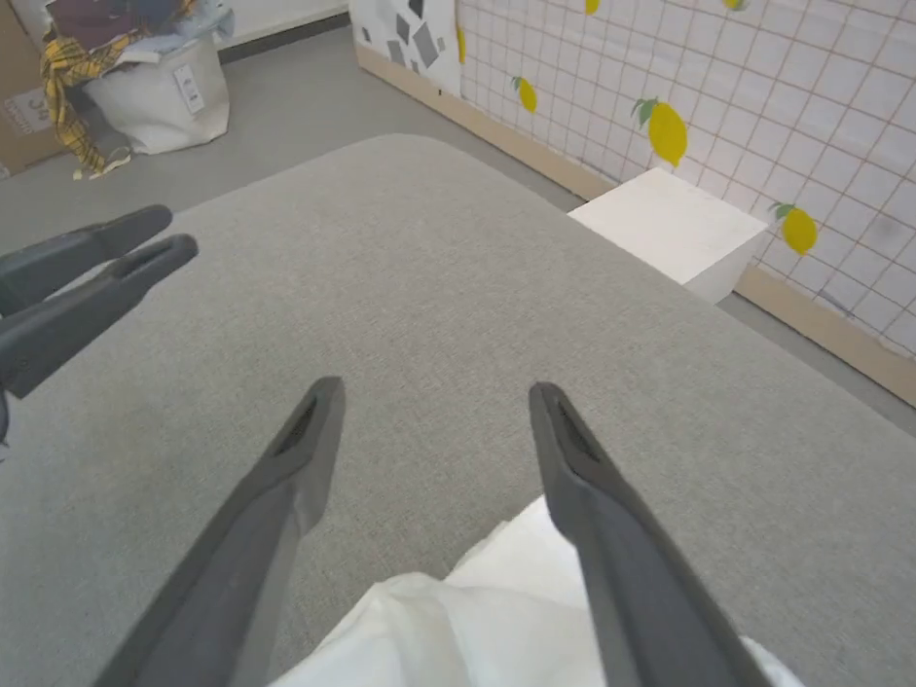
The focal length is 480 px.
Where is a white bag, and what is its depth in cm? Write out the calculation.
Position in the image: (161, 98)
Opposite edges: (111, 125), (225, 82)
Size in pixels = sqrt((225 - 111)^2 + (125 - 82)^2) = 122 px
Real size ≈ 34.8 cm
Depth = focal length * real size / size in pixels = 480 * 34.8 / 122 = 136.9 cm
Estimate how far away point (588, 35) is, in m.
0.848
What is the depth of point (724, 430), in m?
0.278
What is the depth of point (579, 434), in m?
0.091
